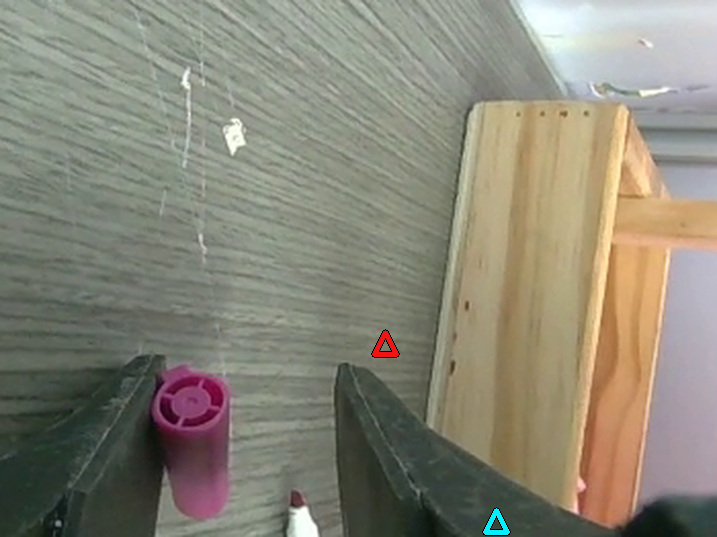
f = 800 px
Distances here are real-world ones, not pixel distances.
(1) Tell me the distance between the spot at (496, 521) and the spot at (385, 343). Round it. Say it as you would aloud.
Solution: seventeen centimetres
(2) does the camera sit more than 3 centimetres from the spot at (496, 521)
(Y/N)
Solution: Y
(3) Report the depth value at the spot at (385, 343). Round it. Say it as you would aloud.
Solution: twenty-five centimetres
